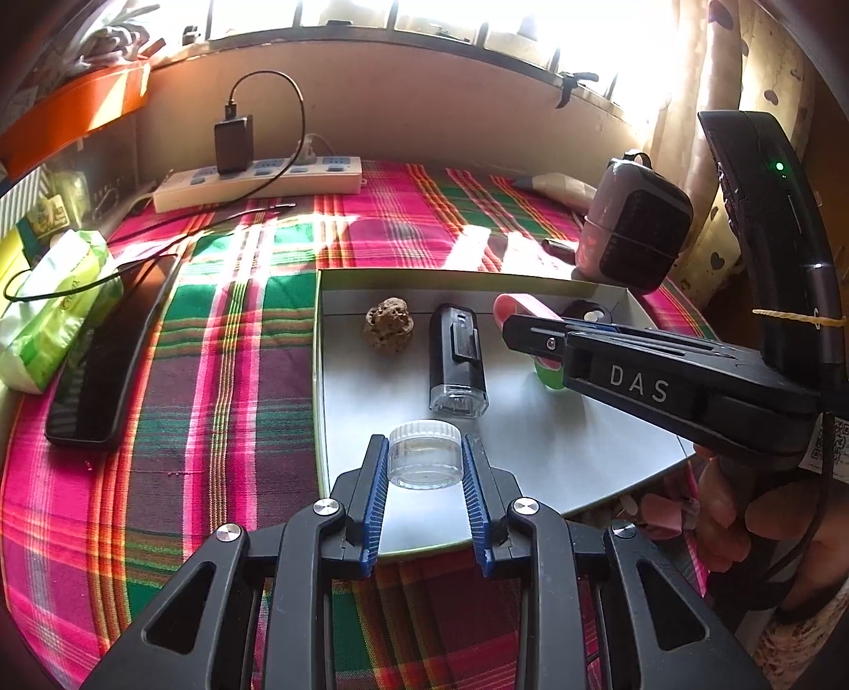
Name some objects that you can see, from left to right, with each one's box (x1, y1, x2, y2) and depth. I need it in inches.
- white power strip: [153, 156, 362, 212]; 11.7 in
- black power adapter: [214, 100, 254, 175]; 9.6 in
- shallow white box: [314, 269, 690, 556]; 6.5 in
- brown rock: [362, 298, 414, 354]; 6.5 in
- pink plastic object: [640, 493, 682, 540]; 4.8 in

